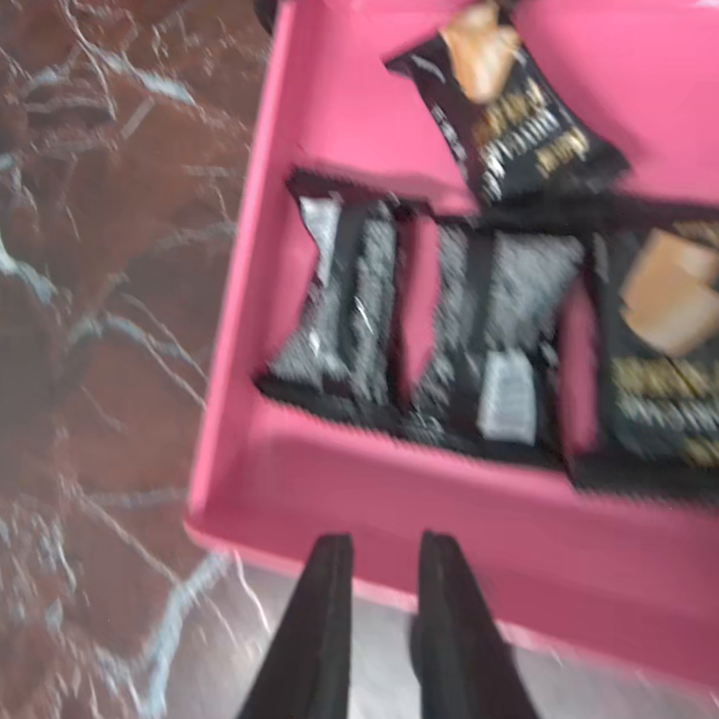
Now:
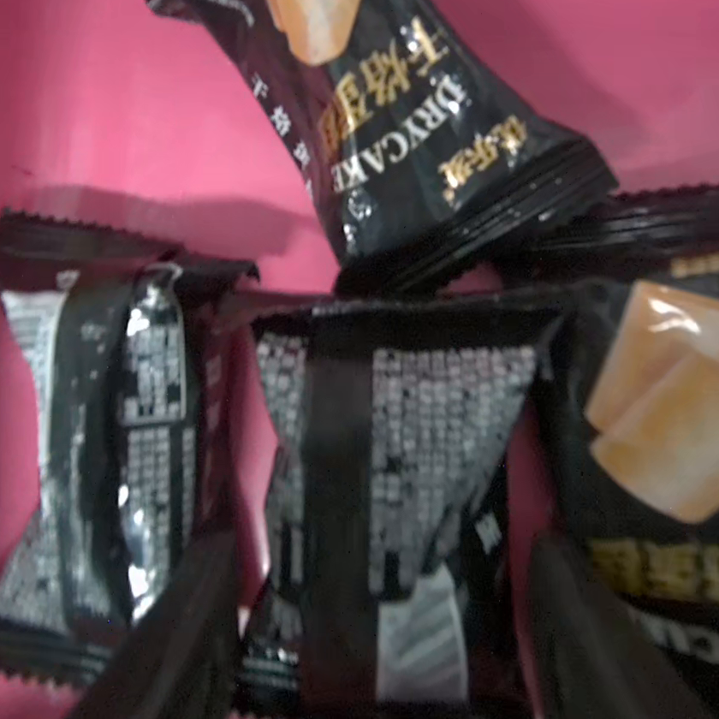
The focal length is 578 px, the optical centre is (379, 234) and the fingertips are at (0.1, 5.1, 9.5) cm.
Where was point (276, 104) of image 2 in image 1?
[447, 122]
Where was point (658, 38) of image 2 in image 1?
[665, 107]
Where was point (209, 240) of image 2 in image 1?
[402, 191]
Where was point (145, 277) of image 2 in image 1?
[378, 197]
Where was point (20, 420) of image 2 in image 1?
[292, 277]
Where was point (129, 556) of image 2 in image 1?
[357, 343]
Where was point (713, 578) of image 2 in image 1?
[680, 381]
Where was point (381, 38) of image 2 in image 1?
[515, 90]
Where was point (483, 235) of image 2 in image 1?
[561, 194]
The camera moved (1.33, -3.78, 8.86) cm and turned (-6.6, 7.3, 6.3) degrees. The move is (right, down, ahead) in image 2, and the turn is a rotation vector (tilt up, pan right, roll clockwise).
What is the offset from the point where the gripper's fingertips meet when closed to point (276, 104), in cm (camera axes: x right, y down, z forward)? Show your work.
Same point in image 1: (447, 122)
Lens distortion: small
Corrected for the turn = (447, 122) rotated by (6.6, -7.3, -6.3) degrees = (357, 49)
Parallax in x = 357 - 276 = 81 px
Pixels from centre = 357 - 379 = -22 px
Depth = (focal length × move right - pixels from centre × move ahead) / parallax = (578 × 1.33 - (-22) × 8.86) / 81 = (768.74 - (-194.92)) / 81 = 963.66 / 81 = 11.9 cm
Right of the camera ≈ -2.1 cm
Down from the camera ≈ -2.5 cm
From the fingertips = (right, down, depth) - fingertips = (-2.1, -2.5, 11.9) - (0.1, 5.1, 9.5) = (-2.2, -7.6, 2.4) cm
If I closed now, would that point be between the fingertips? no
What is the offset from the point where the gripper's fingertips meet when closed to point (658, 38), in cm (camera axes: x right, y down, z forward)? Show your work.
Same point in image 1: (665, 107)
Lens distortion: small
Corrected for the turn = (665, 107) rotated by (6.6, -7.3, -6.3) degrees = (568, 17)
Parallax in x = 568 - 658 = -90 px
Pixels from centre = 568 - 379 = 189 px
Depth = (focal length × move right - pixels from centre × move ahead) / parallax = (578 × 1.33 - 189 × 8.86) / (-90) = (768.74 - 1674.54) / (-90) = -905.8 / (-90) = 10.1 cm
Right of the camera ≈ 4.8 cm
Down from the camera ≈ -3.2 cm
From the fingertips = (right, down, depth) - fingertips = (4.8, -3.2, 10.1) - (0.1, 5.1, 9.5) = (4.7, -8.3, 0.6) cm
If I closed now, would that point be between the fingertips? no
